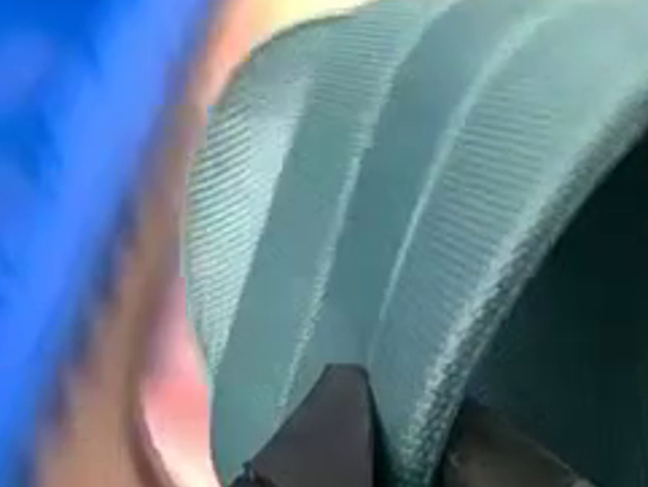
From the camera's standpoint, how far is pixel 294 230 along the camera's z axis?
0.438 feet

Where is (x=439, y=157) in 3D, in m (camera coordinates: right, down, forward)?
(0.014, -0.010, 0.105)

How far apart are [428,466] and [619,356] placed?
0.257 feet

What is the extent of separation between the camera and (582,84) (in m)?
0.093

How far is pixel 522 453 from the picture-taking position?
0.080 metres

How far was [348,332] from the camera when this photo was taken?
0.367 feet

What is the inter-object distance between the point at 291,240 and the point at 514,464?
0.063 meters

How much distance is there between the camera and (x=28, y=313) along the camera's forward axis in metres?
0.198

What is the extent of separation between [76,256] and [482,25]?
0.129 meters

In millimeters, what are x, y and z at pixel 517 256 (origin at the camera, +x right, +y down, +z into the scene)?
(19, 1, 86)

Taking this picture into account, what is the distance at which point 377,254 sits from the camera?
110 millimetres

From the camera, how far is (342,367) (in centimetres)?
10.5

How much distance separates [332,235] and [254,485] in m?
0.056

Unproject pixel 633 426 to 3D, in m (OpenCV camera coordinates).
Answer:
(0.052, 0.031, 0.148)

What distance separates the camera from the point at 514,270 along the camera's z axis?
86 millimetres

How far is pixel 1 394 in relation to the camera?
0.612 feet
